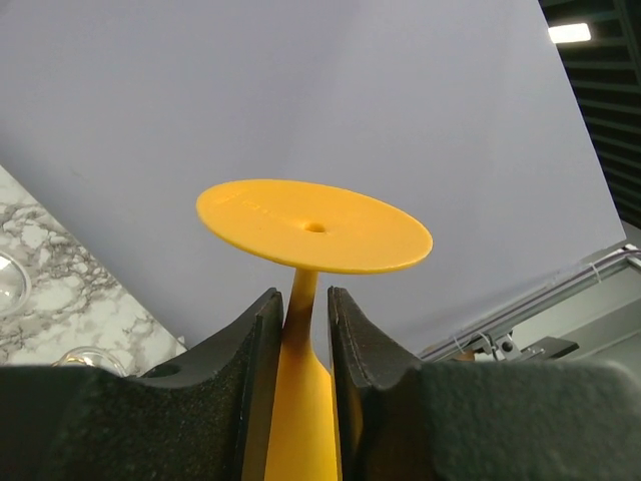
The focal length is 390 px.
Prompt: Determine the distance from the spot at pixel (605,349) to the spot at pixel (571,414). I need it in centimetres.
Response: I'd say 394.0 centimeters.

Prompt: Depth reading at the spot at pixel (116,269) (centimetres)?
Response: Approximately 85.1 centimeters.

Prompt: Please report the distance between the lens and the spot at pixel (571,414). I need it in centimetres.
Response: Approximately 3.1 centimeters.

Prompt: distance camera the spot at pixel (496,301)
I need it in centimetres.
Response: About 88.8 centimeters from the camera.

